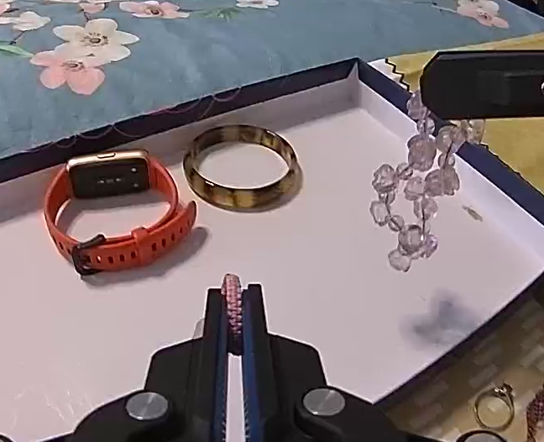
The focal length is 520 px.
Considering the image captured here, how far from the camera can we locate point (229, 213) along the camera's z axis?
263 millimetres

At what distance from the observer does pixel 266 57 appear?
52.3cm

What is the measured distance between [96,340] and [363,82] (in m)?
0.23

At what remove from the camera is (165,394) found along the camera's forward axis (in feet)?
0.29

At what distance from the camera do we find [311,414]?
0.08 meters

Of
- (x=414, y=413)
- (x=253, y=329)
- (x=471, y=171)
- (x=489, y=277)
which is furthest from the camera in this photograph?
(x=471, y=171)

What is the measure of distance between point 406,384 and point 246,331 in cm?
9.4

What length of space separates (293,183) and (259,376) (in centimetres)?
19.4

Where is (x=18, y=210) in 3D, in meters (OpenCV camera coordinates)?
(-0.131, -0.003, 0.246)

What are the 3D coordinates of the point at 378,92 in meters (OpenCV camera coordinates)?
(0.070, -0.083, 0.325)

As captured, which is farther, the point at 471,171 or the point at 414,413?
the point at 471,171

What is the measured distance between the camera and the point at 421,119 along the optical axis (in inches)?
6.96

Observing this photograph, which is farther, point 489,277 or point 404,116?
point 404,116

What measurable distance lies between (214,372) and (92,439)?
0.03m

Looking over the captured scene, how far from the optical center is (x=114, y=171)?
25.1 centimetres

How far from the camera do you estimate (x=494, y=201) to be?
0.27 metres

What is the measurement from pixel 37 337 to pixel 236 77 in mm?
358

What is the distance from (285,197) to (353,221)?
1.50 inches

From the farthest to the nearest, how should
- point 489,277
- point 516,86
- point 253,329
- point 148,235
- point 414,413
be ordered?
point 489,277 → point 148,235 → point 414,413 → point 516,86 → point 253,329

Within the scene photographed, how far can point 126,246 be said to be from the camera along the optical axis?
0.22m

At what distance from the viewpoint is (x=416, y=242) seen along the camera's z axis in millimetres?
187

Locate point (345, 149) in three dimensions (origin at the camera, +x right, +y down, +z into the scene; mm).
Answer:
(45, -43, 309)

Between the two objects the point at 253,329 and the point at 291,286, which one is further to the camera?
the point at 291,286
